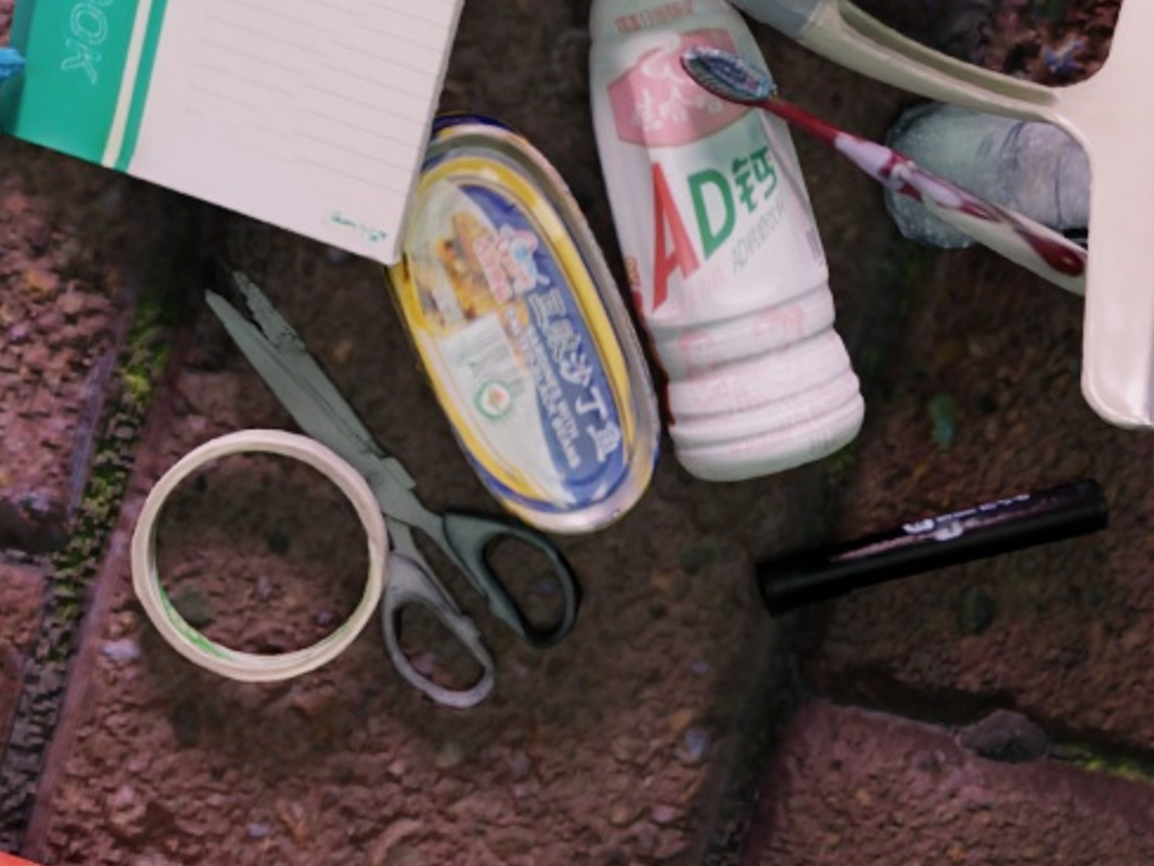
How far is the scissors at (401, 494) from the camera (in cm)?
75.9
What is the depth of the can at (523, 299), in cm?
74.0
